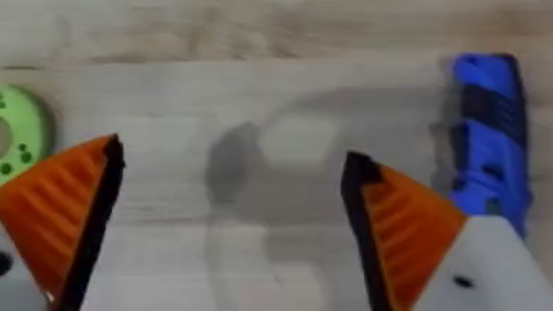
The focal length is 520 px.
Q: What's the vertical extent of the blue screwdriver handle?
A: It stands 4 cm high.
